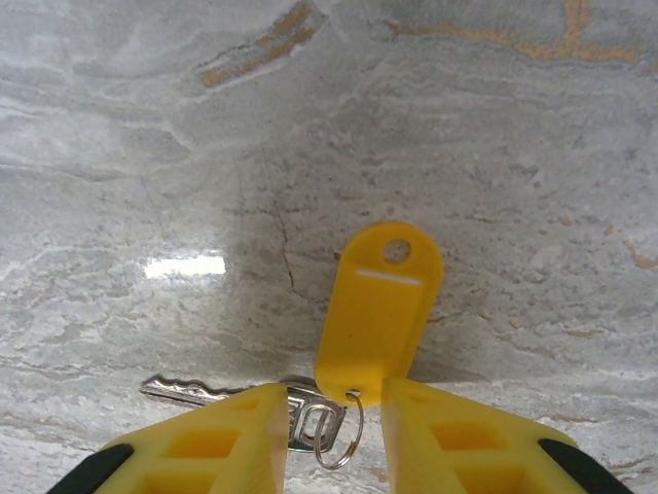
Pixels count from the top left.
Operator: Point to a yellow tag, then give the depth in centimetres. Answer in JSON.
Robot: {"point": [380, 309], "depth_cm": 8.8}
